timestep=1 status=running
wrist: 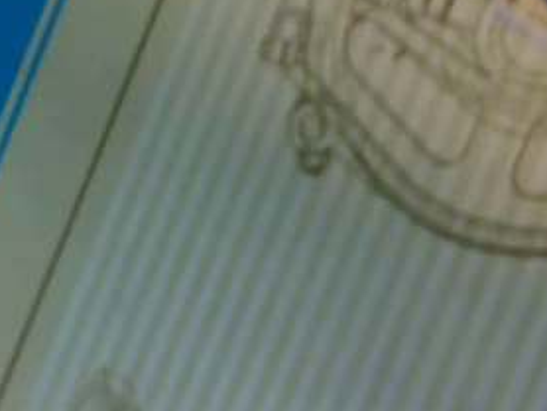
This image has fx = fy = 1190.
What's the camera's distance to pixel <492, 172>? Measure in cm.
14.5
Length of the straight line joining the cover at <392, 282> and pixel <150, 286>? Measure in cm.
3.2
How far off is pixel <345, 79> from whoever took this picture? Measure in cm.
15.1
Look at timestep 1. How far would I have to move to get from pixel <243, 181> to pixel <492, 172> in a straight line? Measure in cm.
3.1
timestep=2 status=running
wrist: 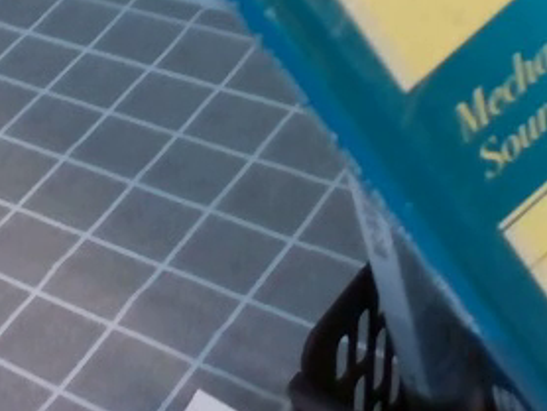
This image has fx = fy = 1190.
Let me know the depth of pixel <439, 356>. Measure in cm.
41.3
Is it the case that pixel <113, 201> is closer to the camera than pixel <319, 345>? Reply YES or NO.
NO
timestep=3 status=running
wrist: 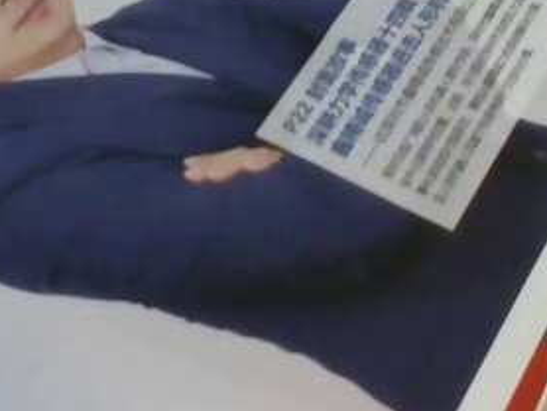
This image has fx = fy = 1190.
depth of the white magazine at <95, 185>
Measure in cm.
27.0
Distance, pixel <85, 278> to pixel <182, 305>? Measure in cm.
2.2
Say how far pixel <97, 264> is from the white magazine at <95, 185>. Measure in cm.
2.0
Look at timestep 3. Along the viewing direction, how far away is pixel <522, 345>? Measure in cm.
25.9
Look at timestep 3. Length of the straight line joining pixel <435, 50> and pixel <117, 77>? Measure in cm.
7.8
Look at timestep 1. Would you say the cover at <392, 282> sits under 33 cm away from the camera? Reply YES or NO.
YES
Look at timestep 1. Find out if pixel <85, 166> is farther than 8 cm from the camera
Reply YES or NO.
YES
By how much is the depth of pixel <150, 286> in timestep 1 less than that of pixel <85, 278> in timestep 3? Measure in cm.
10.3
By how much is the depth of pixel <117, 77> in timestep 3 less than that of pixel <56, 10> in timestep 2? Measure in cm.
42.3
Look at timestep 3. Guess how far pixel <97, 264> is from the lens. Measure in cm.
26.0
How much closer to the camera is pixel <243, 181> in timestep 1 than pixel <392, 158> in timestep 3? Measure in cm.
12.5
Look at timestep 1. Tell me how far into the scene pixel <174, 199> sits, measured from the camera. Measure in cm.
15.5
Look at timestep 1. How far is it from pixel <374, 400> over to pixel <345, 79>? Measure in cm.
4.0
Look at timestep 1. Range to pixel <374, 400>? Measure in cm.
14.6
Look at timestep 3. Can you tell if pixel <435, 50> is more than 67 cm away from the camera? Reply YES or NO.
NO
